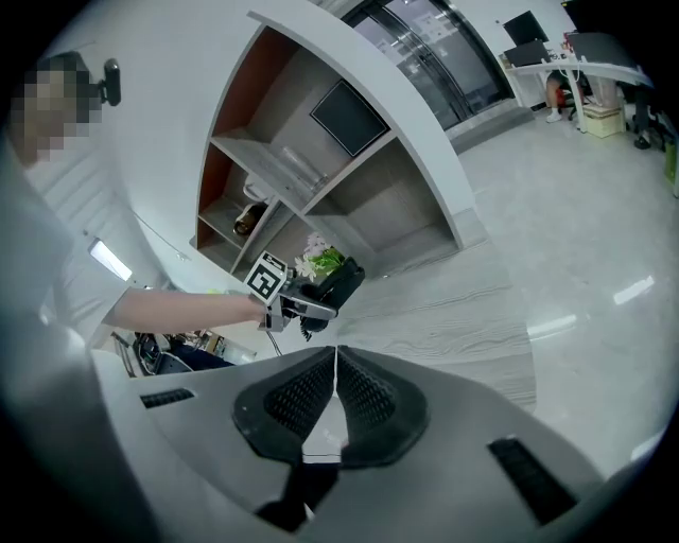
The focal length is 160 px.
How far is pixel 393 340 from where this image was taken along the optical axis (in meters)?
0.306

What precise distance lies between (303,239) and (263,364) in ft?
1.822

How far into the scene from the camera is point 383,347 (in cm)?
31.2

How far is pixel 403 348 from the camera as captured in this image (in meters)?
0.280

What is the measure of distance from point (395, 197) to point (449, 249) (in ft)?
0.624

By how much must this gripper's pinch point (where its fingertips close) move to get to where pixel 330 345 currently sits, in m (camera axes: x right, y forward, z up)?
(-0.017, 0.321, -0.154)

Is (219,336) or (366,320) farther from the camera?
(219,336)

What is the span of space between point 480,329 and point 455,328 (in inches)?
1.62

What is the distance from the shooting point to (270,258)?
31.0 centimetres

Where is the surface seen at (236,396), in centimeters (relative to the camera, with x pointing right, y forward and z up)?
(-4.1, 4.8, -5.0)

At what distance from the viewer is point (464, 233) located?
317mm

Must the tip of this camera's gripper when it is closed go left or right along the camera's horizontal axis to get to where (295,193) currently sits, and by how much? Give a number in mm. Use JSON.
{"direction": "left", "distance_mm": 96}

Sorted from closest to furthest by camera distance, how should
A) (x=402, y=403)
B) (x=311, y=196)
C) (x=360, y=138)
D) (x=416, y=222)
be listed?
(x=402, y=403) → (x=360, y=138) → (x=311, y=196) → (x=416, y=222)

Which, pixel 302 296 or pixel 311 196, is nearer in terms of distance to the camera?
pixel 302 296

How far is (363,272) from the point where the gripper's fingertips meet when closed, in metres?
0.228

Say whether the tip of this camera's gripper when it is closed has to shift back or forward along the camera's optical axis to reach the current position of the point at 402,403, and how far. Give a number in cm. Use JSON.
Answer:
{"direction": "back", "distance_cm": 5.7}

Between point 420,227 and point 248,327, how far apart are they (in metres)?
1.617

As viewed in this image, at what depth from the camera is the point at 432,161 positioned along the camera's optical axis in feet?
0.976

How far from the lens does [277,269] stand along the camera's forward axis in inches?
11.26

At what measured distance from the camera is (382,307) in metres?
0.381

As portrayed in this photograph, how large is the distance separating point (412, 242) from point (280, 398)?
466 millimetres

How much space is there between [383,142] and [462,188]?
27.0 centimetres

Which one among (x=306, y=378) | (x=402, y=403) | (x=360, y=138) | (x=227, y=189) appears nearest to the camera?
(x=402, y=403)

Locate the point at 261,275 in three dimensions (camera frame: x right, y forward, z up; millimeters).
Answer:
(-142, 276, -6)

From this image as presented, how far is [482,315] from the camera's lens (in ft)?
0.682

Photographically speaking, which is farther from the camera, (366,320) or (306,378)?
(366,320)

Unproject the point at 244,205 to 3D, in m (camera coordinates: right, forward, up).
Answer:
(-0.356, 0.528, 0.251)
